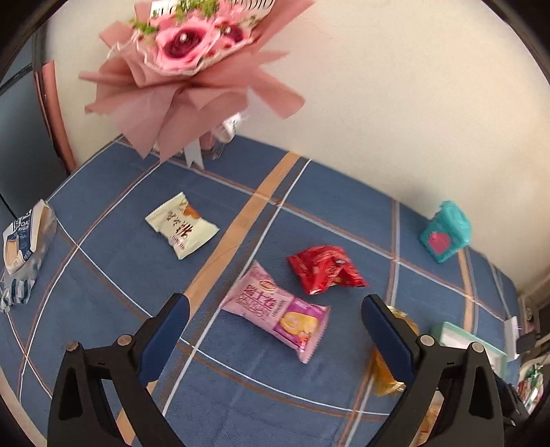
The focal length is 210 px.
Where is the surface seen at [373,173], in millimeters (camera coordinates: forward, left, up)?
(365, -195, 123)

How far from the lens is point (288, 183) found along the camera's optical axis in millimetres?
344

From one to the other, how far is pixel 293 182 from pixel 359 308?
0.735 feet

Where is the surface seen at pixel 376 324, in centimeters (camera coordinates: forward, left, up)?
(8.8, -5.0, -4.3)

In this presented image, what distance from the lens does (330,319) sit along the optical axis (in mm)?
226

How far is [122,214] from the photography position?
0.257 m

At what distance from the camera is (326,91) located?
290 millimetres

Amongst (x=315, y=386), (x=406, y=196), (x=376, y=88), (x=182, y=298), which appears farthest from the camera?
(x=406, y=196)

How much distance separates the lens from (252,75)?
0.618 ft

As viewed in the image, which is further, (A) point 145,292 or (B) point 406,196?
(B) point 406,196

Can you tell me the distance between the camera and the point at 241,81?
0.184 m

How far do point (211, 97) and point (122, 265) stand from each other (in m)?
0.221

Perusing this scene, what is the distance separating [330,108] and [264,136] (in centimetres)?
14.7

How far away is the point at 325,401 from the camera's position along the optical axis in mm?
170

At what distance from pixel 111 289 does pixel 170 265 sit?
3.41 inches

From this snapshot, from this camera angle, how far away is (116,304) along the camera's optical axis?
0.613 ft

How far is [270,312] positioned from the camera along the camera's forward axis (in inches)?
7.53

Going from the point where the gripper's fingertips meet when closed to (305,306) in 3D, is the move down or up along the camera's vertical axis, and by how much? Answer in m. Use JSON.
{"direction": "down", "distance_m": 0.034}

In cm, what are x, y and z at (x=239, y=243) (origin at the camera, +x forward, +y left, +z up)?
(26.3, 4.4, -0.9)

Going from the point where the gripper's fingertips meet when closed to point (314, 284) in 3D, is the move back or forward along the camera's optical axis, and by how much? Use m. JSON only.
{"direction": "forward", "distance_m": 0.080}

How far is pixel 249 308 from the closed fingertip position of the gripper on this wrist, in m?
0.075

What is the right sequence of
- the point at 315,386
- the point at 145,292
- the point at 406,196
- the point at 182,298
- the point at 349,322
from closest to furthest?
1. the point at 182,298
2. the point at 315,386
3. the point at 145,292
4. the point at 349,322
5. the point at 406,196

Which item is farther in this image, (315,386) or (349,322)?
(349,322)

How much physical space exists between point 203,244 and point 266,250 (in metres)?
0.080

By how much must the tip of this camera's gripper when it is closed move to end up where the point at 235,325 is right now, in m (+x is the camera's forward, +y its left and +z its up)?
(0.076, 0.040, -0.059)

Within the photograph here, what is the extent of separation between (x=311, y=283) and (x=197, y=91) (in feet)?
0.773
